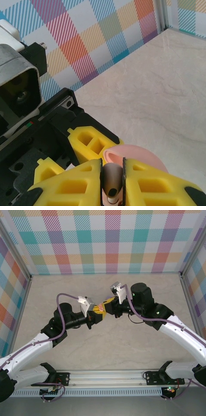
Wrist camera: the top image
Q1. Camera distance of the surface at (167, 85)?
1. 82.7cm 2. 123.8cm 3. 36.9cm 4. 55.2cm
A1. 4. 55.2cm

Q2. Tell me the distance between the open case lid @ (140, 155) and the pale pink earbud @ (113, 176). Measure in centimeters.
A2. 2.4cm

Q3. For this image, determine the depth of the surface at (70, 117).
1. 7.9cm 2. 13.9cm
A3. 2. 13.9cm

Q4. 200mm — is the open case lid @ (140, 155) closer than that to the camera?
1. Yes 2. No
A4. 1. Yes

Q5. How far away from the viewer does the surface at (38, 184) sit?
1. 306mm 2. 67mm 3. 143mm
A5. 2. 67mm

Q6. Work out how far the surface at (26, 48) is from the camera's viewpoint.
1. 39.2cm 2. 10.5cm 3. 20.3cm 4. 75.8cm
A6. 2. 10.5cm

